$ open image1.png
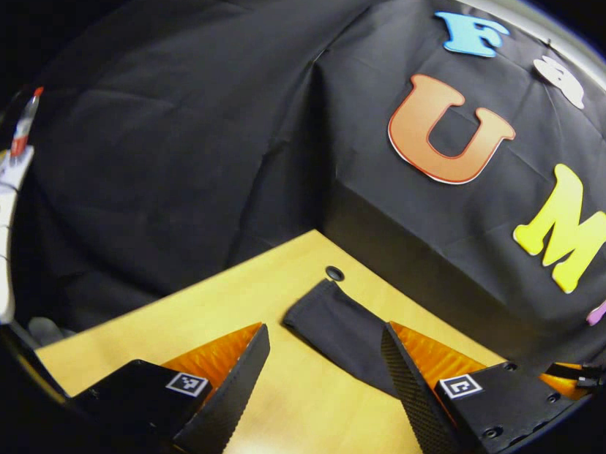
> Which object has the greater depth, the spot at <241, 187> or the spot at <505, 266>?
spot at <241, 187>
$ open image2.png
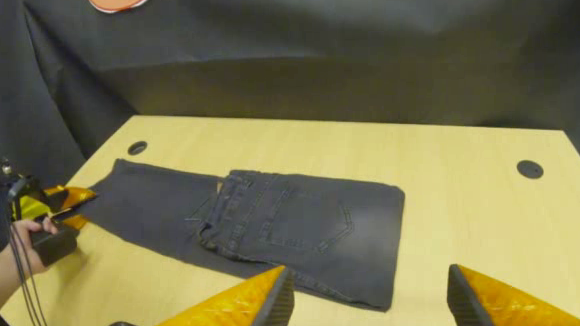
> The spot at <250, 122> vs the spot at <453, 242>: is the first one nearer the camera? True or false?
false
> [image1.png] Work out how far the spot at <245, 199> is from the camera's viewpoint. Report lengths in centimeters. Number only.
69.4
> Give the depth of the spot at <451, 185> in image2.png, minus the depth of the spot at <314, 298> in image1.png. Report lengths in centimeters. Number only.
-21.4
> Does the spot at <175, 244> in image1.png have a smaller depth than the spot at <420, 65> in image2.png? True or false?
false
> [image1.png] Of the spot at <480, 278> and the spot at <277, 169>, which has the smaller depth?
spot at <480, 278>
